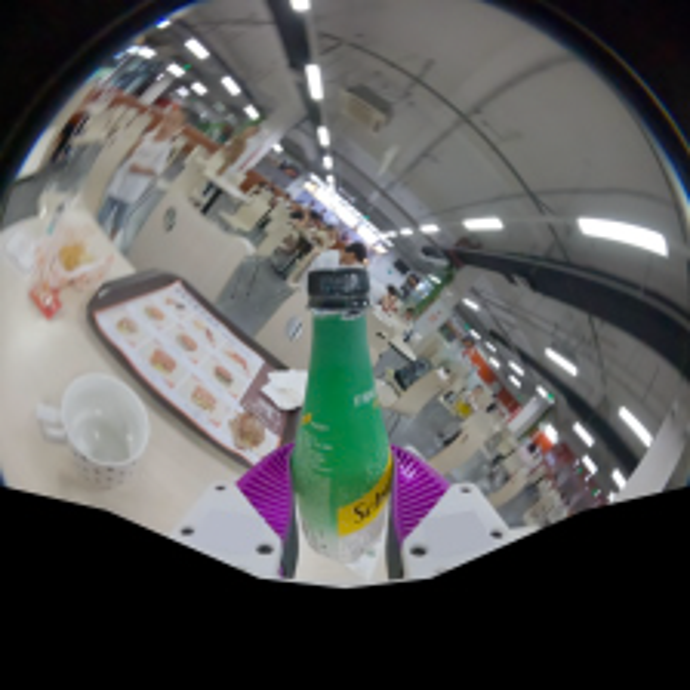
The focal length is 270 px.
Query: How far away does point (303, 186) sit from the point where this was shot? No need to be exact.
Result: The distance from the camera to point (303, 186) is 6.6 metres.
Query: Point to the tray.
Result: (180, 346)
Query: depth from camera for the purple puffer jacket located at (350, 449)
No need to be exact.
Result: This image doesn't seem to have a purple puffer jacket in it.
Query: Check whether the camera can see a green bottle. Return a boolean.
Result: true
